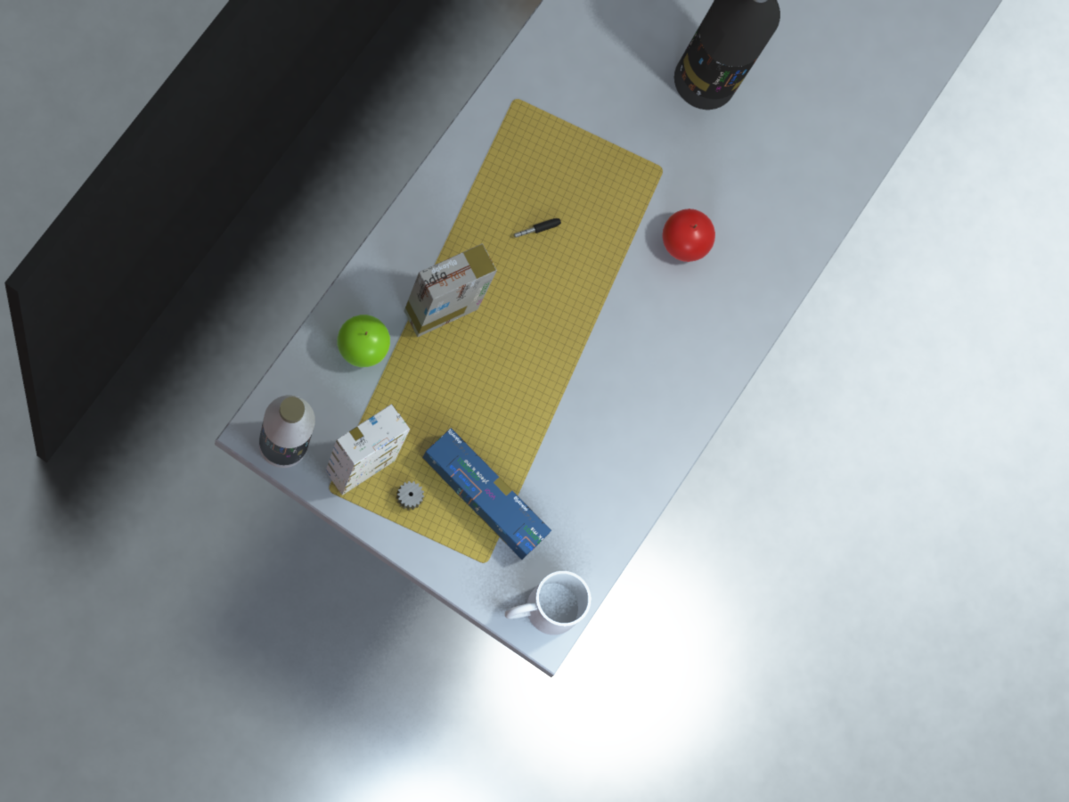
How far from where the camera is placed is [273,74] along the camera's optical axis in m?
3.489

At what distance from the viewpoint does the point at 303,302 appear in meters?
3.947

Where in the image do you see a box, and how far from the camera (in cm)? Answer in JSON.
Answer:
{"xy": [486, 494], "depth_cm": 299.0}

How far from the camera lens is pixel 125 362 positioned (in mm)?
3873

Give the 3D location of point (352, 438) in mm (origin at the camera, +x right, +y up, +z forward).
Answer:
(-221, -46, 2837)

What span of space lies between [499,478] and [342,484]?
0.201 meters

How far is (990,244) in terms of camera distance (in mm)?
4180

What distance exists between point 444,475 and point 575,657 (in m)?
0.947

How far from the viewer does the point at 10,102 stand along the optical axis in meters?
3.950

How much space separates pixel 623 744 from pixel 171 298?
105.1 centimetres

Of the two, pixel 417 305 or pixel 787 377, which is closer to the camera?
pixel 417 305

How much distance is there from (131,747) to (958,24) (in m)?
1.695

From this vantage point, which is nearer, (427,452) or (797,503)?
(427,452)

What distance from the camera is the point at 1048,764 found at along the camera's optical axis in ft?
12.993

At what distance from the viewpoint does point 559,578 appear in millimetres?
2980

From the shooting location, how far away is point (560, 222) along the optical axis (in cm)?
313.0

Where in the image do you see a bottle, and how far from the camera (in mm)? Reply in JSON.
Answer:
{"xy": [286, 431], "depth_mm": 2854}

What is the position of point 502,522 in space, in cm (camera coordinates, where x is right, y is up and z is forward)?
(-4.0, -15.5, 298.4)

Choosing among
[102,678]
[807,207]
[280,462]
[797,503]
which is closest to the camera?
[280,462]
